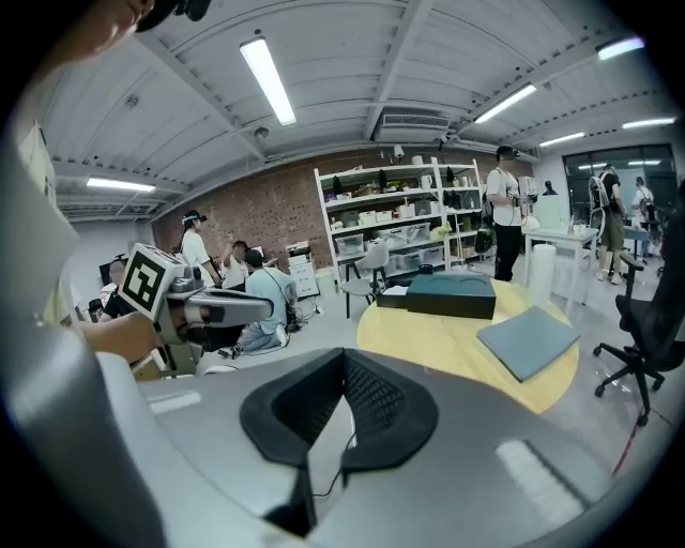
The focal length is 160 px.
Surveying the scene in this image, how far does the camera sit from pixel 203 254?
1155mm

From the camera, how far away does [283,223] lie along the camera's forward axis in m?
2.94

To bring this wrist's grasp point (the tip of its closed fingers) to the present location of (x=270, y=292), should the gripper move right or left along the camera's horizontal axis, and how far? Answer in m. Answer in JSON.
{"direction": "left", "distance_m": 0.786}

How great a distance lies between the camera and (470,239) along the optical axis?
2.77m

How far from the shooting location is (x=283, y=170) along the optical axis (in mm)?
2714

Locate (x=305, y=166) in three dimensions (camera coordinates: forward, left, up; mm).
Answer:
(2726, 759, 1980)

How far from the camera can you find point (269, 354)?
1.42 m

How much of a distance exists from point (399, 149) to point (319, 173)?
1501 mm

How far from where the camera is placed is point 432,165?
2.25 metres

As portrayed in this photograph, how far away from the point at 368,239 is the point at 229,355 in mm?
2656

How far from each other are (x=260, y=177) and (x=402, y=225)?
2.90 meters

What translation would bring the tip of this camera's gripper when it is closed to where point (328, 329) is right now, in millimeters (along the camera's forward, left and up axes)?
(1628, 186, -606)

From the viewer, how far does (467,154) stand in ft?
9.02

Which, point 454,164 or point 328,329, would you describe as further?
point 454,164

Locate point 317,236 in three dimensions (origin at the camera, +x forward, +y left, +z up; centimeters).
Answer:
(303.5, 53.8, 65.7)

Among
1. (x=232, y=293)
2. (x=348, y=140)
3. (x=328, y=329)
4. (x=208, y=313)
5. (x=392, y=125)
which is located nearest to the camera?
(x=208, y=313)

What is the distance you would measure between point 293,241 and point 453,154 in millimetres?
3979

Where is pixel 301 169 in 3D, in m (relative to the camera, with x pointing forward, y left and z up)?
(2.736, 0.841, 1.919)

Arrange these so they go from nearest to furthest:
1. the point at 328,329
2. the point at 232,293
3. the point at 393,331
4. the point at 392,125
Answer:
the point at 232,293, the point at 393,331, the point at 328,329, the point at 392,125

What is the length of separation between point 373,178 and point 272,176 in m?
1.92

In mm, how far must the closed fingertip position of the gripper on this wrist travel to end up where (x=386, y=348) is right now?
288

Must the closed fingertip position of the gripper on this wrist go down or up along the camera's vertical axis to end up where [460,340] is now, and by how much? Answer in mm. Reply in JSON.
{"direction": "down", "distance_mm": 107}

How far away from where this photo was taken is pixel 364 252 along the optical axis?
2.44 meters

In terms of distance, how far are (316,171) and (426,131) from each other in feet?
7.13

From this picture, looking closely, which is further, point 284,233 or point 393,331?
point 284,233

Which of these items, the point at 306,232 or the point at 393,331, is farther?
the point at 306,232

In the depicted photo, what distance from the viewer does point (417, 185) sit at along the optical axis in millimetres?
2865
